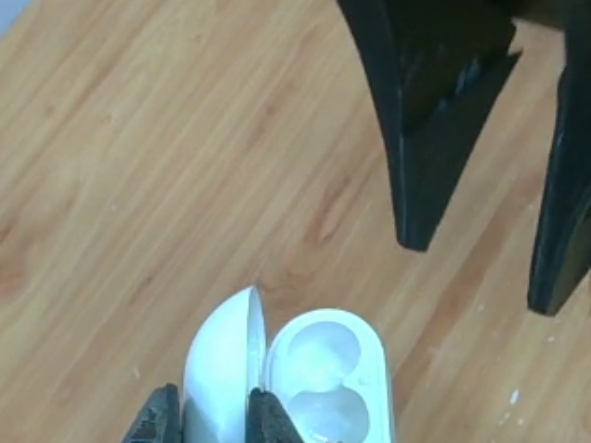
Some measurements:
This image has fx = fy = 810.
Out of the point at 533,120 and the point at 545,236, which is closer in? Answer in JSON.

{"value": "point at 545,236"}

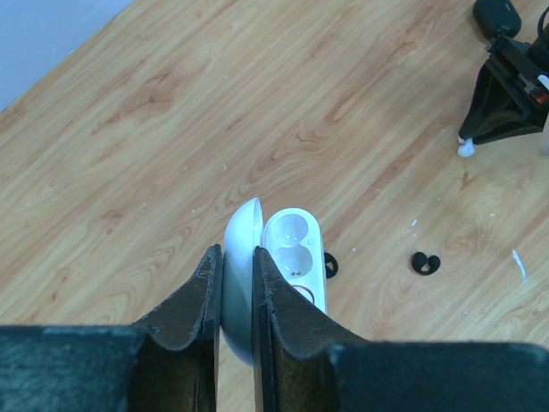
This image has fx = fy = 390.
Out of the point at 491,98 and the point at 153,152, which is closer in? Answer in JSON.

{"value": "point at 491,98"}

